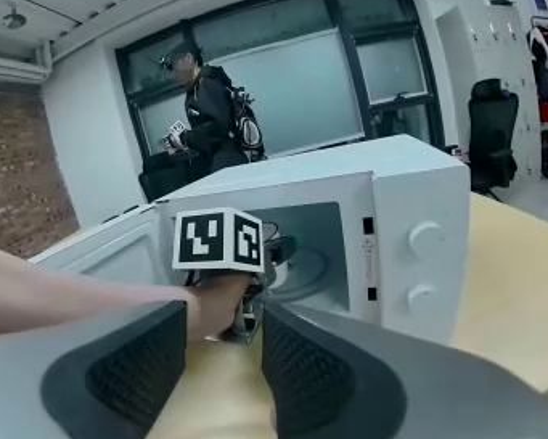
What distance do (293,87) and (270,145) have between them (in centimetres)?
67.5

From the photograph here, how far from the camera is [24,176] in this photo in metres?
1.90

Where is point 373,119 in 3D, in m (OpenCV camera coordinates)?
(1.107, -1.044, 2.469)

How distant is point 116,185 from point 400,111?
340.0 centimetres

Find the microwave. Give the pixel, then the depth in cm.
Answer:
(404, 216), 25.4 cm

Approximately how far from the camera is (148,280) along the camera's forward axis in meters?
0.36

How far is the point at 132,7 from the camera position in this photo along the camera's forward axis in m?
1.71

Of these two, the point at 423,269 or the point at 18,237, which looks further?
the point at 18,237

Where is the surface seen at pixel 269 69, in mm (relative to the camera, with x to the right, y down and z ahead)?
(-6, -1593, 2325)

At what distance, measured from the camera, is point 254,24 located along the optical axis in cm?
216.6

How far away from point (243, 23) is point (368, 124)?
1769 mm

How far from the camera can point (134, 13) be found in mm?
1738

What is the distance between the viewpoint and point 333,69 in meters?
2.30

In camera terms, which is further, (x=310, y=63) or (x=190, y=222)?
(x=310, y=63)

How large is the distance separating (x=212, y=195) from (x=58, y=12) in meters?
3.04

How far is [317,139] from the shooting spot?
100.88 inches

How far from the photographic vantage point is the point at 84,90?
81.85 inches

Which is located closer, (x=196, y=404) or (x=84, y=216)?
(x=196, y=404)
